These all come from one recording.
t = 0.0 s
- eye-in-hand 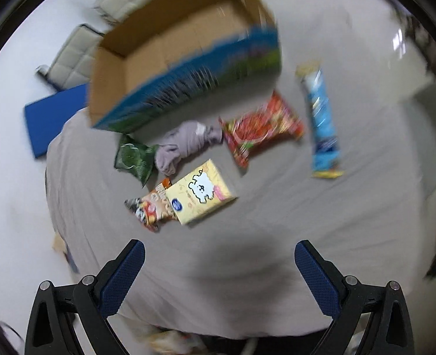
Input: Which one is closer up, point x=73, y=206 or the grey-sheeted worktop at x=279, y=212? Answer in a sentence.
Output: The grey-sheeted worktop at x=279, y=212 sits closer.
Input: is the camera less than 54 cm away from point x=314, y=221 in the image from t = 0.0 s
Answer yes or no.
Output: Yes
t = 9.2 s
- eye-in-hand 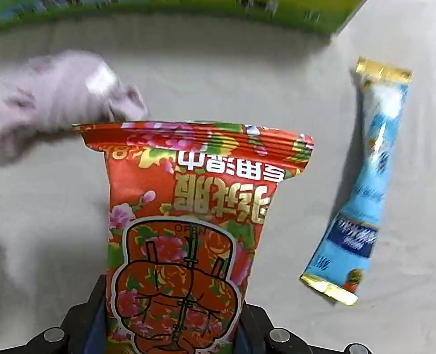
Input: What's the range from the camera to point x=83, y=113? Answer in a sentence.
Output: It's roughly 13.8 cm from the lens.
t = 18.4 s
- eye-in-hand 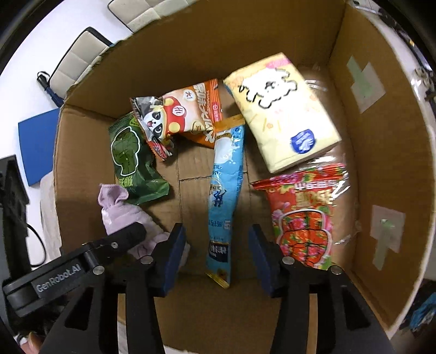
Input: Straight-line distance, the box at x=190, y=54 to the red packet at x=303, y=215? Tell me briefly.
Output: Somewhere around 17.3 cm.
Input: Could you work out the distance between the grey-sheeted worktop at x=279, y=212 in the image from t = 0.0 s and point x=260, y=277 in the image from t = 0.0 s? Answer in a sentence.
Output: I'd say 12.7 cm.
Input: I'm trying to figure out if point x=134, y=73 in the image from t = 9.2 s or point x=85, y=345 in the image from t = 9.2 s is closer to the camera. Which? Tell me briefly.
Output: Should be point x=85, y=345 in the image from t = 9.2 s.
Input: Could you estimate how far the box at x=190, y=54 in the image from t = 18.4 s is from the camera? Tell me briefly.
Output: 12.2 cm from the camera.
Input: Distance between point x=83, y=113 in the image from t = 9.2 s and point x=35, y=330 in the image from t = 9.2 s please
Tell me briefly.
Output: Best guess: 14.7 cm.
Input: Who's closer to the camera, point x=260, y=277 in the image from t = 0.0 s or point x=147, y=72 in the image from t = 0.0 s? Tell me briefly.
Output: Looks like point x=260, y=277 in the image from t = 0.0 s.
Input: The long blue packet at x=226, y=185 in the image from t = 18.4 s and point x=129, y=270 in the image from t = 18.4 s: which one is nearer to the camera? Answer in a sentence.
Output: Point x=129, y=270 in the image from t = 18.4 s is nearer.
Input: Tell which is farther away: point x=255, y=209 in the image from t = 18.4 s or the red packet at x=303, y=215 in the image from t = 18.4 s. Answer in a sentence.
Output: Point x=255, y=209 in the image from t = 18.4 s is further away.
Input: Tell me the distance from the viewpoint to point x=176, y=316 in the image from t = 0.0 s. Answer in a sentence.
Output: The depth is 35.7 cm.
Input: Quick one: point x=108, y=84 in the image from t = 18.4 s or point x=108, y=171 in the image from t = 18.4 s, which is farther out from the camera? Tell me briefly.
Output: Point x=108, y=171 in the image from t = 18.4 s, by depth.
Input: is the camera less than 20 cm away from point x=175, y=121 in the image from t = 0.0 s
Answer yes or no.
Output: No
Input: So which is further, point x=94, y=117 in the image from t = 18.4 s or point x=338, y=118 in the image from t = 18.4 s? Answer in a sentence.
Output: I think point x=94, y=117 in the image from t = 18.4 s.
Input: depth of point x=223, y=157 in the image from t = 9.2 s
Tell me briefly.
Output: Approximately 8.4 cm.
